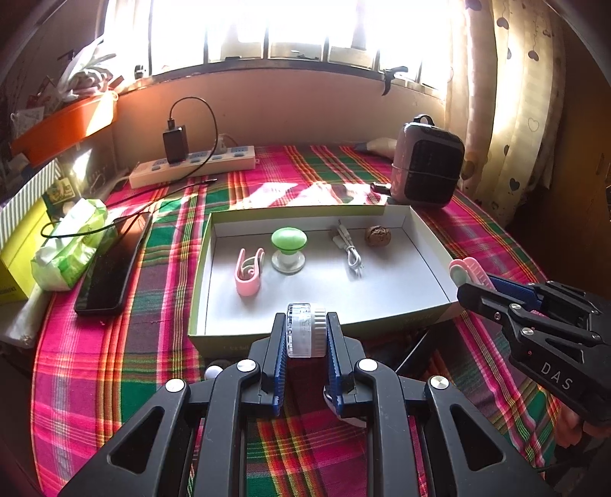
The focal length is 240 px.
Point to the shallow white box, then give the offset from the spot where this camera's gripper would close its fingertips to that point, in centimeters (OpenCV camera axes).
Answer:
(401, 283), offset (9.9, -1.1, 9.6)

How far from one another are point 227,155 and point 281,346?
1.303ft

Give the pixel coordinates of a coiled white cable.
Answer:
(349, 250)

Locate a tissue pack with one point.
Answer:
(73, 245)

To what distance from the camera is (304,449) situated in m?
0.118

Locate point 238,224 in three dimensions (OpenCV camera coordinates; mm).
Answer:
(-73, -38, 247)

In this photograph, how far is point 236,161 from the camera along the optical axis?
1.250 feet

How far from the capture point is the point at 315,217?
0.261 meters

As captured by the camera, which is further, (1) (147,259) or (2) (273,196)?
(2) (273,196)

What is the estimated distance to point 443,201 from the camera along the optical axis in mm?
328

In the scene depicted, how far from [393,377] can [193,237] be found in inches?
9.96

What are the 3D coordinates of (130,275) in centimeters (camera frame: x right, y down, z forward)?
(-19.2, 1.7, 20.6)

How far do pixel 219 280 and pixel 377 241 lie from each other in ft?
0.556

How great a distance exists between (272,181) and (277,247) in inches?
8.03

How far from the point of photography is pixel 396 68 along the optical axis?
0.422m

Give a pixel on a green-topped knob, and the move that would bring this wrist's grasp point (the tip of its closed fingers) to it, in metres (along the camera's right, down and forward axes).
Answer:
(289,245), offset (-0.014, -0.048, 0.079)

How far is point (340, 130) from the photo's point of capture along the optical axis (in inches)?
20.86

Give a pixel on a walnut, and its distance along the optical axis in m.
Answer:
[378,234], 0.247 m

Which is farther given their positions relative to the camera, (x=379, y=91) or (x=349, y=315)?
(x=379, y=91)

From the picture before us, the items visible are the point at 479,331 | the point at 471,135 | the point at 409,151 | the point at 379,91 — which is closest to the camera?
the point at 479,331

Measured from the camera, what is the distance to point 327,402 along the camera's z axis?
5.58 inches

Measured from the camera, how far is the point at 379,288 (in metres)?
0.221

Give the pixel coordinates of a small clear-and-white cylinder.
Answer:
[306, 330]
